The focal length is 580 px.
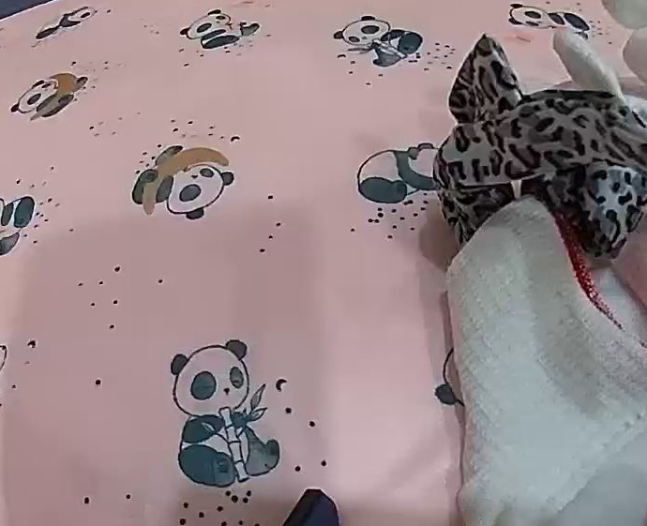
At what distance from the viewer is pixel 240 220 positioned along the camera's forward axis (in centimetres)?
16.6

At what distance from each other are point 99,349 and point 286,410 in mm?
56

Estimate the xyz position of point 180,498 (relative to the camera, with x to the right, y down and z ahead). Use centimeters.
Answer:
(-3.5, 5.1, 12.2)

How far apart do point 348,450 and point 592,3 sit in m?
0.226

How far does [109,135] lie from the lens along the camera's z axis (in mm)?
199

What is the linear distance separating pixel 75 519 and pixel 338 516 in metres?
0.066

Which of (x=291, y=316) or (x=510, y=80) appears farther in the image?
(x=291, y=316)

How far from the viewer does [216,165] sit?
7.11 inches

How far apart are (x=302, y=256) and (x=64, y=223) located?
3.32 inches

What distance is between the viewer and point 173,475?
0.410 feet

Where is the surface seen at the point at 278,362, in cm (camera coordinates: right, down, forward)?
(-1.1, 2.3, 13.8)

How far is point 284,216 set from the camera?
0.165 metres

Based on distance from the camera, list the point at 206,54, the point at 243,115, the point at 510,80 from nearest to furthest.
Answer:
1. the point at 510,80
2. the point at 243,115
3. the point at 206,54

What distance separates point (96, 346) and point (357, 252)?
7.6cm

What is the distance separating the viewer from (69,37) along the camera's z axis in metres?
0.252

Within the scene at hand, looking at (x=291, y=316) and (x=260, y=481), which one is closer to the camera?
(x=260, y=481)

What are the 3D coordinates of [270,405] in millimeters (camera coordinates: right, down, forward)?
(-13, 32, 132)

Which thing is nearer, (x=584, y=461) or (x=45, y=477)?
(x=584, y=461)

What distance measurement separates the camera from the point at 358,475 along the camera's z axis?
0.120 m

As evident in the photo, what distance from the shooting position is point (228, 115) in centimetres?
19.4

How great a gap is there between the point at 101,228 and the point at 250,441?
0.284 ft

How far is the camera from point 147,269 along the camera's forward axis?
0.160 metres

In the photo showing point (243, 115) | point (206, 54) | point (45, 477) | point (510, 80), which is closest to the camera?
point (510, 80)
